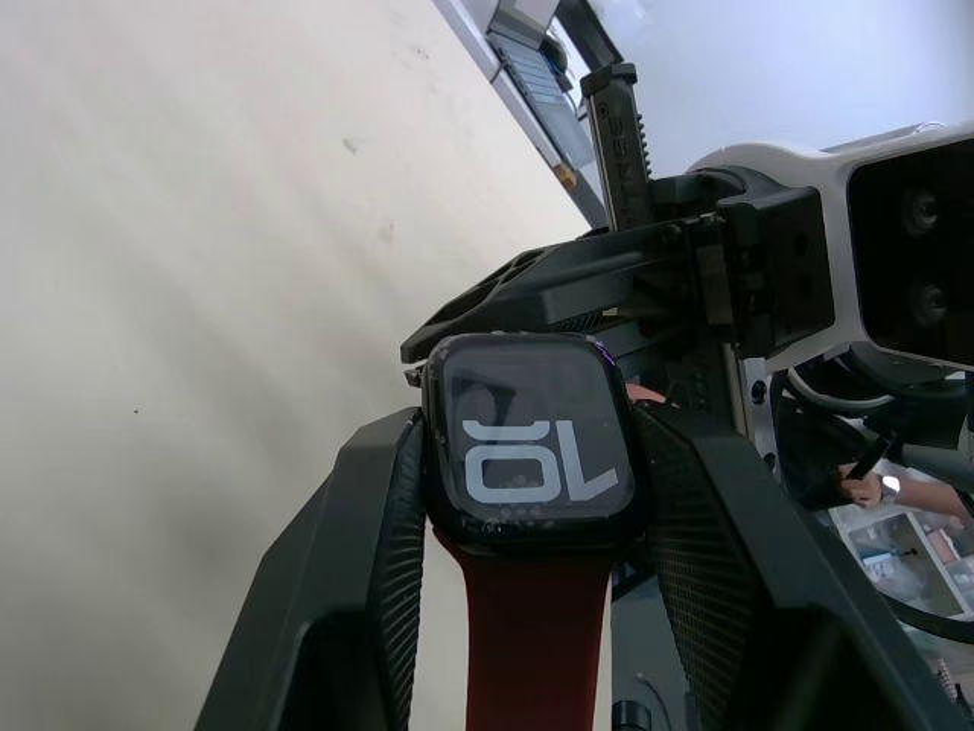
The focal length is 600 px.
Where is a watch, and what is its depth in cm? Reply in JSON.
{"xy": [536, 498], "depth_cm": 8.5}
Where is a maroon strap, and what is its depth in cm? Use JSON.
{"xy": [533, 609], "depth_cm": 8.7}
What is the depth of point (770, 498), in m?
0.065
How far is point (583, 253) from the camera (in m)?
0.127
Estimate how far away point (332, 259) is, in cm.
22.0
